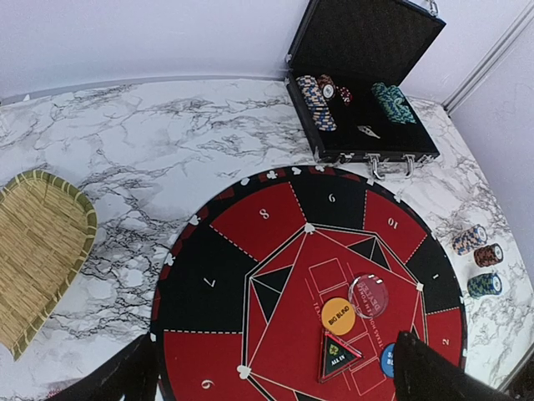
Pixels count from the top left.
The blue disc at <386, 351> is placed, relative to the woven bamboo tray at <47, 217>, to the right in this shot.
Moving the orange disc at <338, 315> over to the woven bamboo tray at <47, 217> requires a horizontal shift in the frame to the left.
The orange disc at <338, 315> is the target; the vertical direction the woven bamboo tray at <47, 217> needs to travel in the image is down.
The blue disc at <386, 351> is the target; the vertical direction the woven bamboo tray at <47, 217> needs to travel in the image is down.
